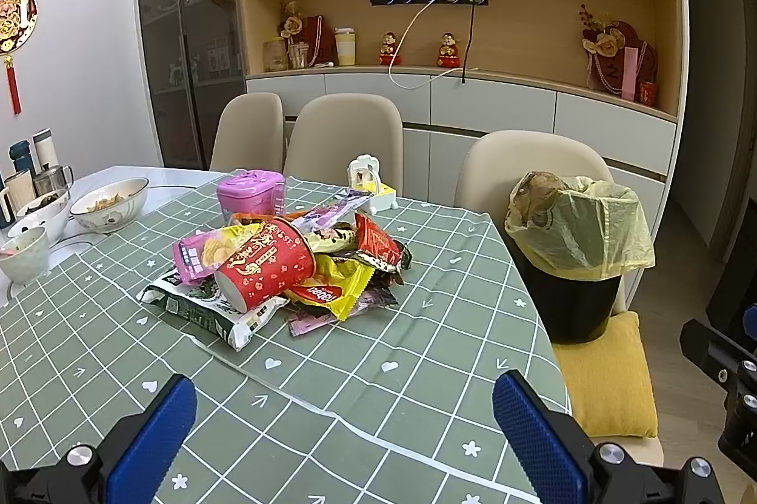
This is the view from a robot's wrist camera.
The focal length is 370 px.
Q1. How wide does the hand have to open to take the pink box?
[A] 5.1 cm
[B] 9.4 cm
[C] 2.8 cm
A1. B

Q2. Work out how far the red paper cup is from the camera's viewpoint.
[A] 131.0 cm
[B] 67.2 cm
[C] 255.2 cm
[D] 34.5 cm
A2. D

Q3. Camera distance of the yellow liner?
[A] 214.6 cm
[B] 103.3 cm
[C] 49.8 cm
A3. C

